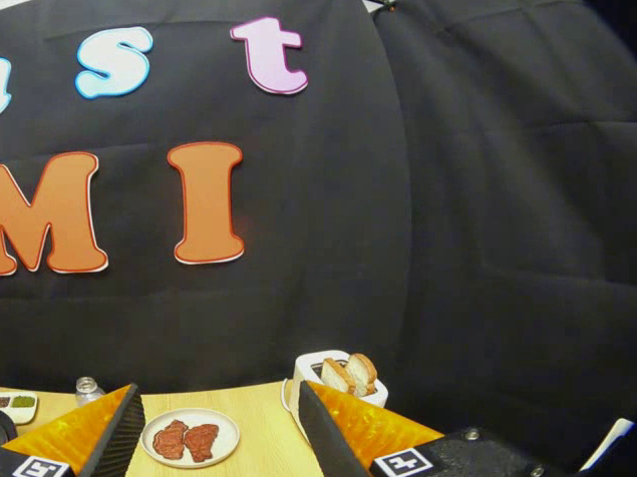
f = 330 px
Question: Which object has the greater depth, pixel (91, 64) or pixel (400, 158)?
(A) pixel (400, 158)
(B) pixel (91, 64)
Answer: A

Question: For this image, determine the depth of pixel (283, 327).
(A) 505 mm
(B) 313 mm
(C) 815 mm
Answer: C

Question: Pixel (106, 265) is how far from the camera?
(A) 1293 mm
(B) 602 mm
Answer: B

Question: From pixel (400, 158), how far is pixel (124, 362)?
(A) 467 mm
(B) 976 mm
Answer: B

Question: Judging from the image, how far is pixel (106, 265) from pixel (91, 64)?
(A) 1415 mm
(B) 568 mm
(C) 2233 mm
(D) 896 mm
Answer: B

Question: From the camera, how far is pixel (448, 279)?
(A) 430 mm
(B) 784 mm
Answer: B

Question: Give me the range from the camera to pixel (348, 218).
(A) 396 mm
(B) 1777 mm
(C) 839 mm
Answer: C

